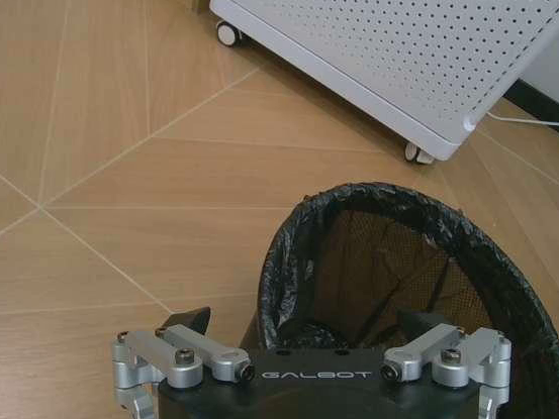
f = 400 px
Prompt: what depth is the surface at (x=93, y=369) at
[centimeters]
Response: 42.3

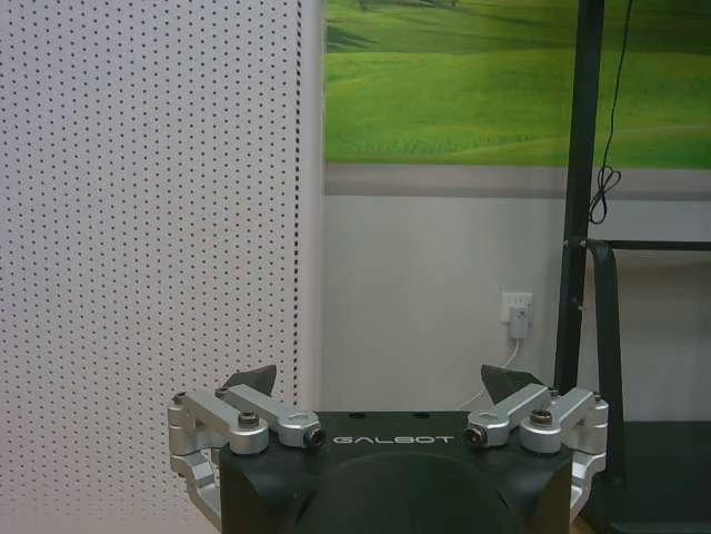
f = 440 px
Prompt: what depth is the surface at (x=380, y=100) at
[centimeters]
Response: 113.3

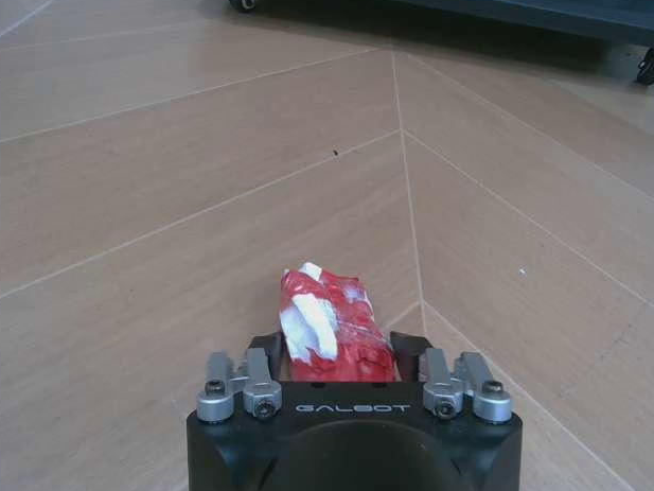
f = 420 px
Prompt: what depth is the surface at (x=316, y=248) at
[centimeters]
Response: 26.9

